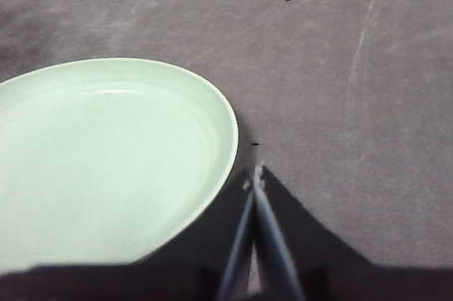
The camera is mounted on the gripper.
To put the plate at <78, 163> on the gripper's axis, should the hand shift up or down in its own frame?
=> Down
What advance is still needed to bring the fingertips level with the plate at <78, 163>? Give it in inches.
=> Approx. 5.9 inches
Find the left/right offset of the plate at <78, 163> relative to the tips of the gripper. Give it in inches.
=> Left by 4.5 inches
